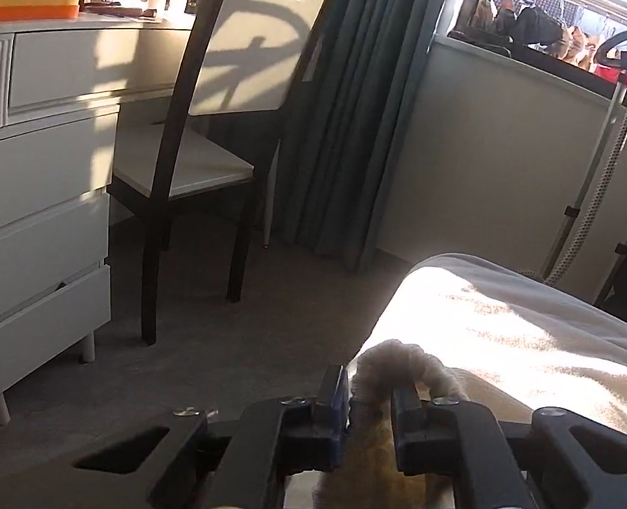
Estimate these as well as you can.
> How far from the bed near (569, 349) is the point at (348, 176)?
1.27 metres
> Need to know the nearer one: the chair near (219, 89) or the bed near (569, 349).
The bed
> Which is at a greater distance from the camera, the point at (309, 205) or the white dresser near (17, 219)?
The point at (309, 205)
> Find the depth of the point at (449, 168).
1.50 metres
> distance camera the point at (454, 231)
1.56 metres
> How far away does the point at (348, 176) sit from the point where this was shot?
1.55 metres
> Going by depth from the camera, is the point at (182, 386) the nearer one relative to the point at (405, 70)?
Yes
